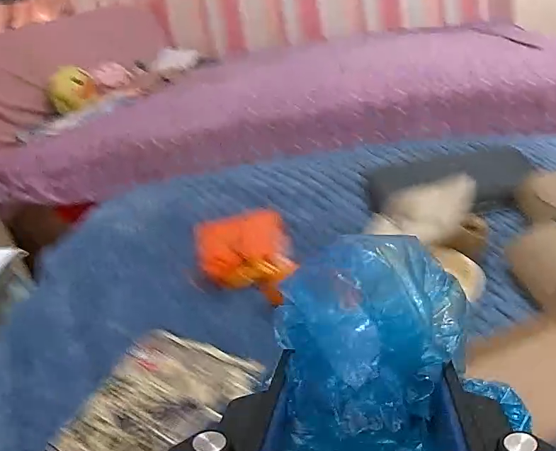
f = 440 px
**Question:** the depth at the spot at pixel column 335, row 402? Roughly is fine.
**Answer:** 9 centimetres.

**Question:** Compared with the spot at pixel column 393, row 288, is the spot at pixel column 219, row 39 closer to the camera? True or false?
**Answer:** False.

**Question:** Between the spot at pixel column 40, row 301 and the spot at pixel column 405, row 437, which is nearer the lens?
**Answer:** The spot at pixel column 405, row 437.

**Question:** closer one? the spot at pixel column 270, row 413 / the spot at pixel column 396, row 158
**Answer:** The spot at pixel column 270, row 413.

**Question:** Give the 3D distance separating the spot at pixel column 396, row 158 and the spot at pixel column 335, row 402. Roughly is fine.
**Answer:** 36 centimetres.

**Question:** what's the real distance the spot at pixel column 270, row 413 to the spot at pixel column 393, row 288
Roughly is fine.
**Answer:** 4 centimetres.

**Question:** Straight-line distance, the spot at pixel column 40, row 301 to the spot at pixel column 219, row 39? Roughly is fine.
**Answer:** 283 centimetres.

